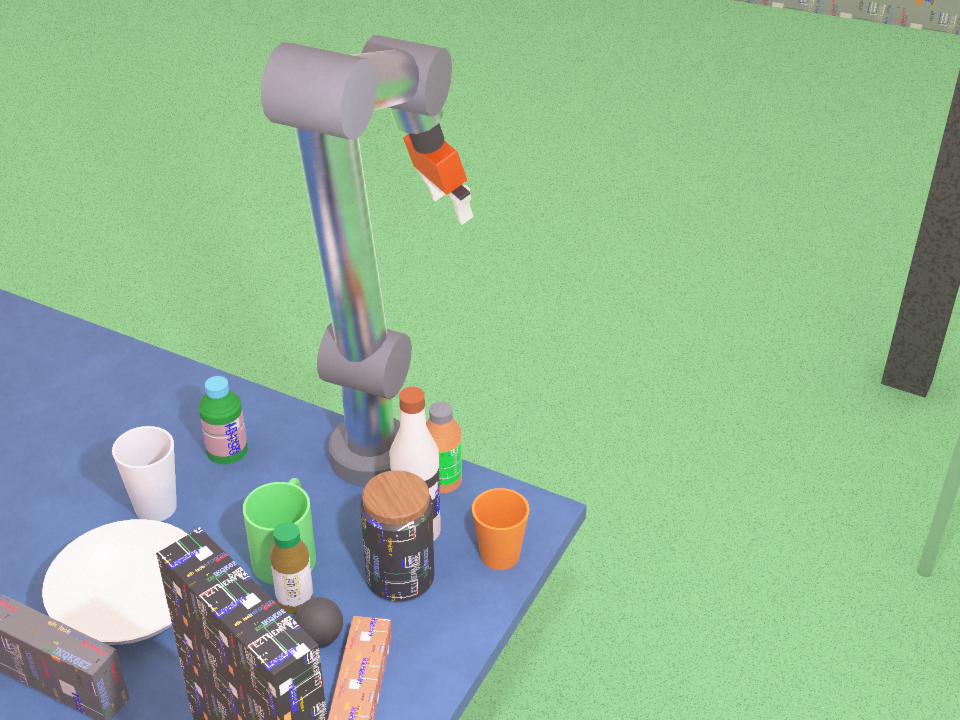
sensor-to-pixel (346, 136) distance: 144 centimeters
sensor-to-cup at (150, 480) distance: 173 centimeters
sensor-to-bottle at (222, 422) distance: 182 centimeters
